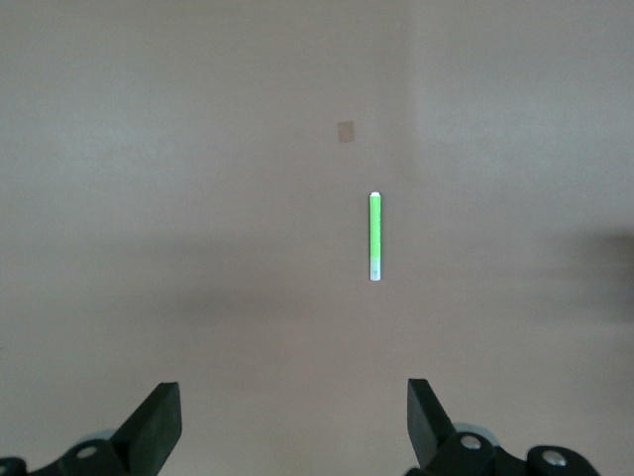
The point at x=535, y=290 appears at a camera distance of 58 centimeters.
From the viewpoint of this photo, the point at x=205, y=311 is 62 centimeters away.
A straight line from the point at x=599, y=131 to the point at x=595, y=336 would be 30 centimeters long.
